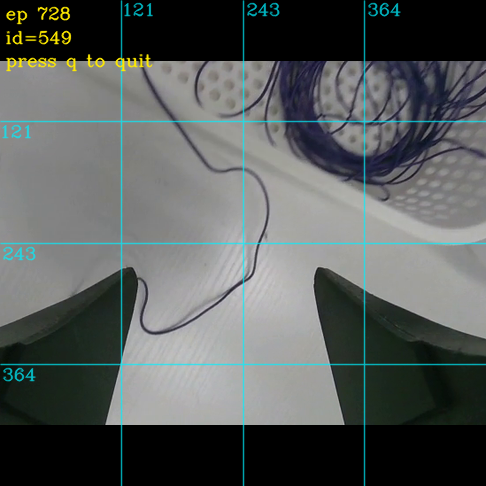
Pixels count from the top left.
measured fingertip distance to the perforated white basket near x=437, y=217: 16 cm
